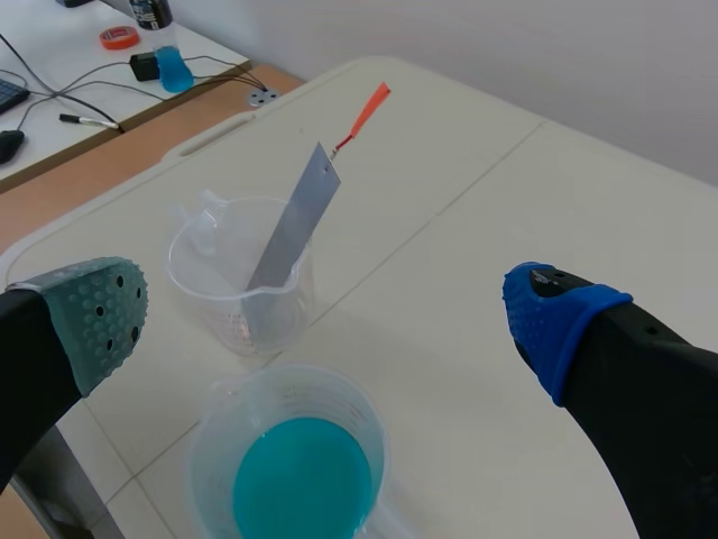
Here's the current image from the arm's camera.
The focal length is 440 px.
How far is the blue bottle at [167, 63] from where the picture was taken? approximately 0.940 m
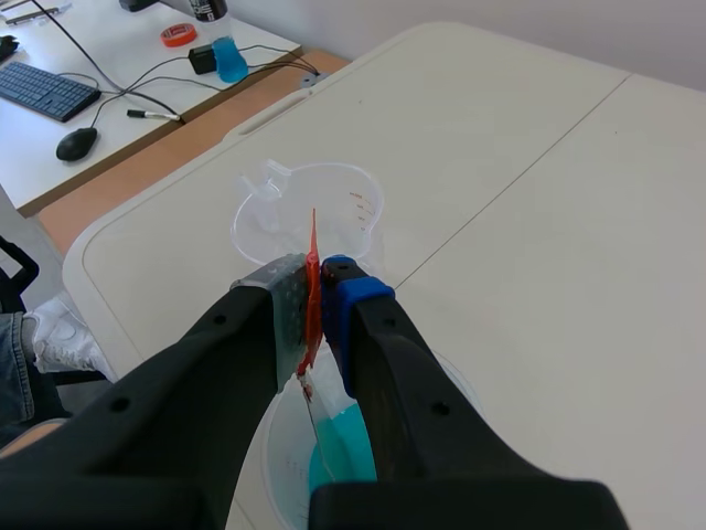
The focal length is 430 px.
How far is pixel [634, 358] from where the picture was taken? approximately 0.269 m
